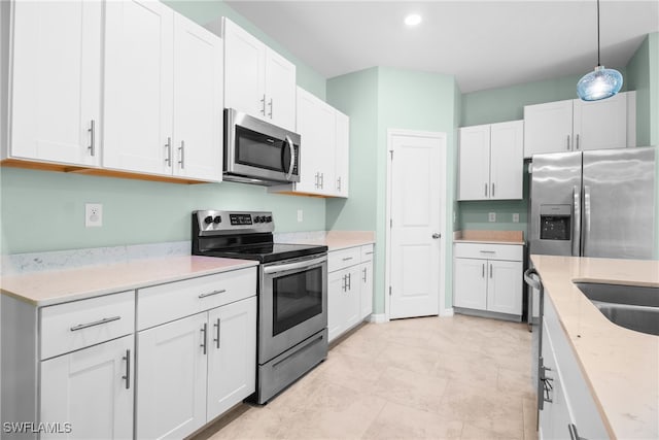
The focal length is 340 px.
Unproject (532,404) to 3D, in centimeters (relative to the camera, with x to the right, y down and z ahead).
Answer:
(123, 112, 206)

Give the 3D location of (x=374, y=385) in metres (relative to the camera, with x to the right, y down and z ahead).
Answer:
(0.30, 1.12, 2.29)

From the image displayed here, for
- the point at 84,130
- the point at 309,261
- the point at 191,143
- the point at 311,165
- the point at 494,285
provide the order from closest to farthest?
the point at 84,130, the point at 191,143, the point at 309,261, the point at 311,165, the point at 494,285

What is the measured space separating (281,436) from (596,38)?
410cm

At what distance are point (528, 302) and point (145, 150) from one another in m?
3.78

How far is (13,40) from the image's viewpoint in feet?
4.18

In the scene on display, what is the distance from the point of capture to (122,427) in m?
1.34

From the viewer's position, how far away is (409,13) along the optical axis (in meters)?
2.78

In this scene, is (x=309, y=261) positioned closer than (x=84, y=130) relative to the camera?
No

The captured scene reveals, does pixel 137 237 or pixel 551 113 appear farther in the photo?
pixel 551 113

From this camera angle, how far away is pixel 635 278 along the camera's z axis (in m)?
1.45

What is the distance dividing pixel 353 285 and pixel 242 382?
1.53 metres

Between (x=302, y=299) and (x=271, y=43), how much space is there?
2.36 metres

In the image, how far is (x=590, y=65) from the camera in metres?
3.66

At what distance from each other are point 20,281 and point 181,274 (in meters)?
0.61

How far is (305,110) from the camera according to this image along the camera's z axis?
305cm

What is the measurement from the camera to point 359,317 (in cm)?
336

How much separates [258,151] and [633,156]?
326 centimetres

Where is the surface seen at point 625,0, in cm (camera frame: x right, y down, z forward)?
(225, -167, 258)

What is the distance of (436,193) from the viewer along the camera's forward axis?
12.7ft

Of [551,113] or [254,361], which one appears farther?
[551,113]

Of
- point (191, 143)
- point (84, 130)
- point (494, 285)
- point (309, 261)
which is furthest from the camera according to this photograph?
point (494, 285)

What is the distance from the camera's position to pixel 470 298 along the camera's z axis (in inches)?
154
